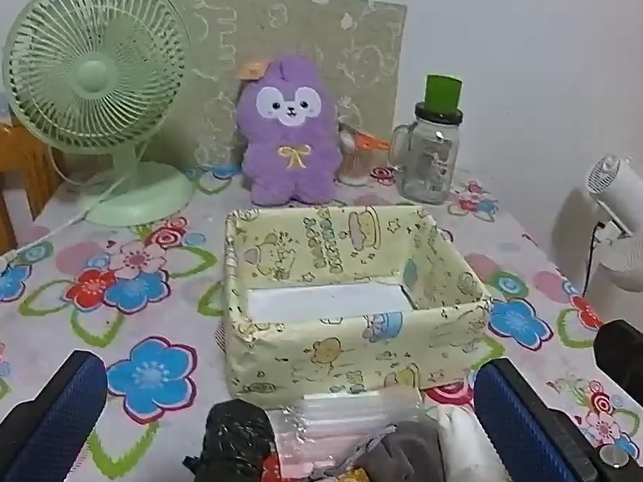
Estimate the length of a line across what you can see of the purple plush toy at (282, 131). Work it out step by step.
Real size ≈ 13.1 cm
Edge pixels: (245, 136), (336, 125)
Size in pixels = sqrt((336 - 245)^2 + (136 - 125)^2) = 92 px
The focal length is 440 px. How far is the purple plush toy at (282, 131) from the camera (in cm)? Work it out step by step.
Depth = focal length * real size / size in pixels = 440 * 13.1 / 92 = 62.7 cm
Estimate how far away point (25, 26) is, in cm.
37.4
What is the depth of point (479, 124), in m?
0.740
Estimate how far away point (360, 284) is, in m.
0.459
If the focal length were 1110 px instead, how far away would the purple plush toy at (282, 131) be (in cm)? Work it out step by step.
Depth = focal length * real size / size in pixels = 1110 * 13.1 / 92 = 158.1 cm
